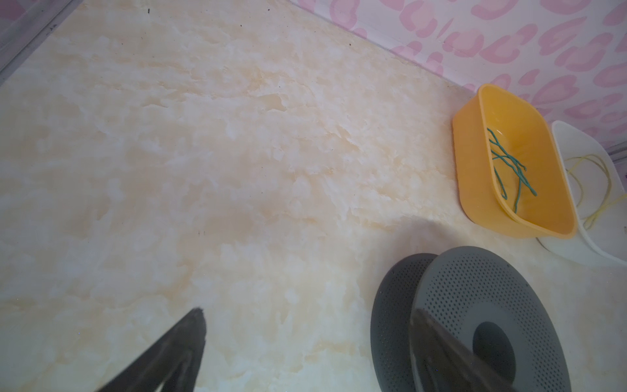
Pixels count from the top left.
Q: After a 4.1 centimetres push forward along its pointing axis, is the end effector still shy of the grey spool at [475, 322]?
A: yes
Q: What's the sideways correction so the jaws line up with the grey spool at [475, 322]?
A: right 17.4 centimetres
